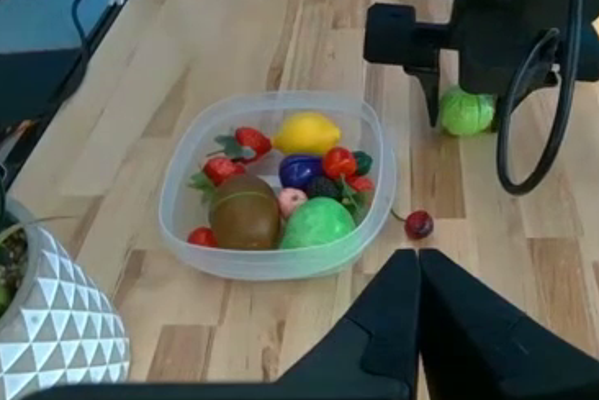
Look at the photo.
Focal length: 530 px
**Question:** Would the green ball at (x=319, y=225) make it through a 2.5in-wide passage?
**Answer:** yes

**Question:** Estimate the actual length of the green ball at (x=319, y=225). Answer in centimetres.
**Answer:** 4.6cm

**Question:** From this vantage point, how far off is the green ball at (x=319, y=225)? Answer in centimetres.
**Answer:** 36.8cm

